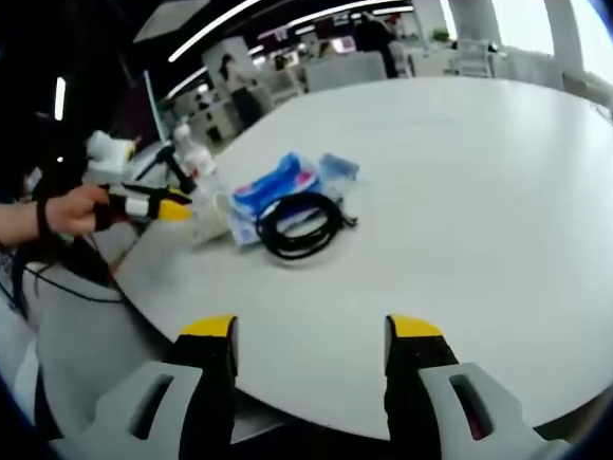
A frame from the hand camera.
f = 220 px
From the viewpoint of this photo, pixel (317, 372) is 16.3cm away.
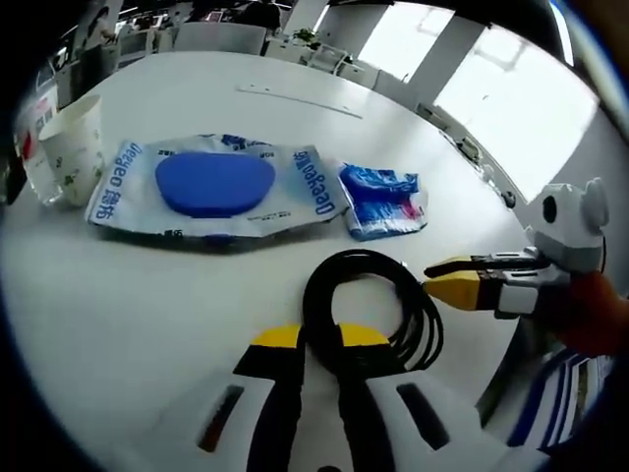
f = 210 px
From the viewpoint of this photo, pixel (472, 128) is 171.7cm away.
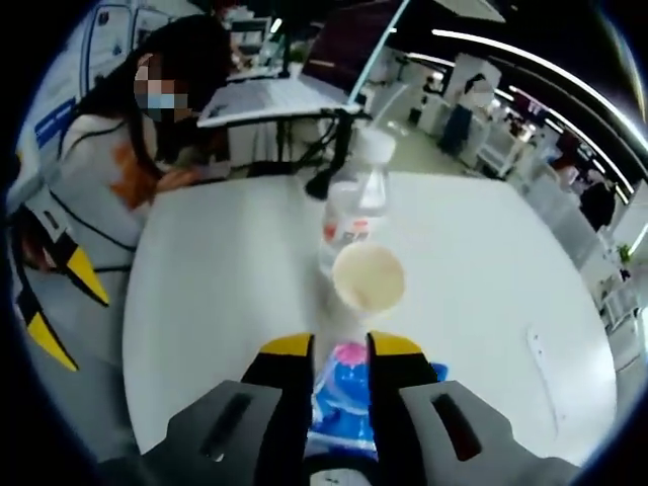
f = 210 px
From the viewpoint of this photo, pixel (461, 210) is 42.6cm away.
